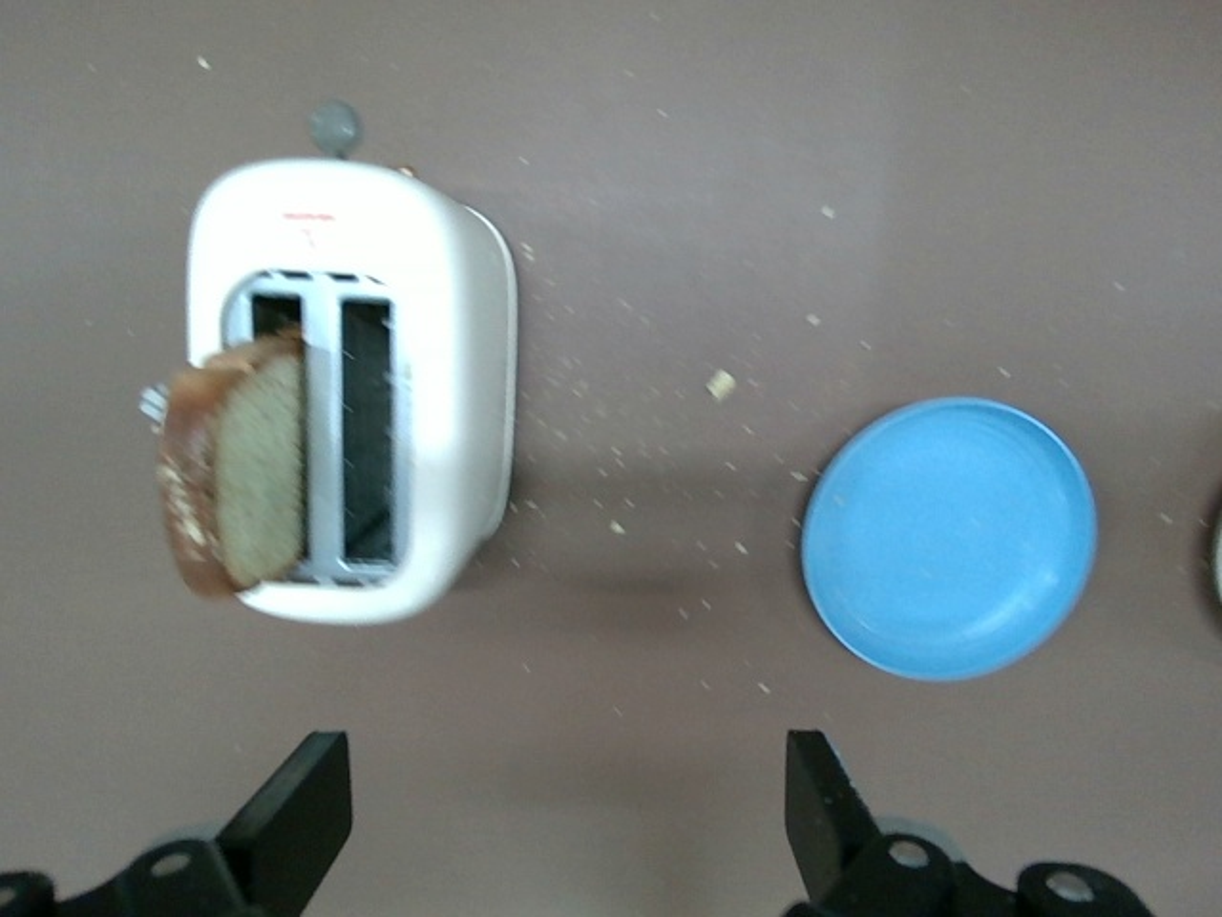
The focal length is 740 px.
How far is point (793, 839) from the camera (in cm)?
14.5
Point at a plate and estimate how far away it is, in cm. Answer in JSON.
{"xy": [948, 530], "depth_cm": 51.7}
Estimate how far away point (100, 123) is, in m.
0.47
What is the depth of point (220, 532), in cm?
28.8
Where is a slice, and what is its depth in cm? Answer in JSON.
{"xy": [231, 467], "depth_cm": 29.2}
